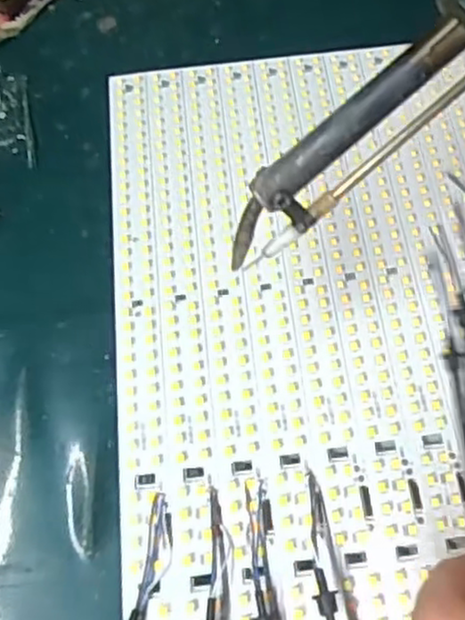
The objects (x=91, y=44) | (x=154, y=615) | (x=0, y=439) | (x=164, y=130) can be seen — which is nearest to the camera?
(x=154, y=615)

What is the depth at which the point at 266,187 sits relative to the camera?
22.4 cm

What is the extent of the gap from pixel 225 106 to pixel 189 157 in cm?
3.4

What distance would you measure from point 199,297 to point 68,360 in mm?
64

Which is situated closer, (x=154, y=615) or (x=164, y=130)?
(x=154, y=615)

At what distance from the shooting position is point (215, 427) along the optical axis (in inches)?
10.91

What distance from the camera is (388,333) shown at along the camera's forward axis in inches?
11.25

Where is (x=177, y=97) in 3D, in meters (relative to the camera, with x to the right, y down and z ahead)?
(-0.027, -0.105, 0.338)

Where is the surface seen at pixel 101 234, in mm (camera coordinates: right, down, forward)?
(-62, -36, 334)

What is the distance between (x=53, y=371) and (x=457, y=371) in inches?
6.60

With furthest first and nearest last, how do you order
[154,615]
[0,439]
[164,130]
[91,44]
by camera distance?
[91,44], [164,130], [0,439], [154,615]

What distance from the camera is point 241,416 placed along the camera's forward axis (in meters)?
0.28

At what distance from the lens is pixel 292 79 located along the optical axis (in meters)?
0.34

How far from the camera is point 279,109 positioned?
1.087ft

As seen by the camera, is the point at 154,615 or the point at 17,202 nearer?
the point at 154,615

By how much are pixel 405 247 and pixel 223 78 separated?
0.13 meters

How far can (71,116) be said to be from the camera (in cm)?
35.5

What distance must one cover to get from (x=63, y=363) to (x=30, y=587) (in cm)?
8.5

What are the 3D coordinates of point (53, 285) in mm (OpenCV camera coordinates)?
(-81, -12, 323)

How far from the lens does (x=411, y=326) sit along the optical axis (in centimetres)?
28.7

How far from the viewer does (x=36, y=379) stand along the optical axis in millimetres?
306

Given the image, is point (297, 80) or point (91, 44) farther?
point (91, 44)

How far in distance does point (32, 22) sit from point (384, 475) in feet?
0.98
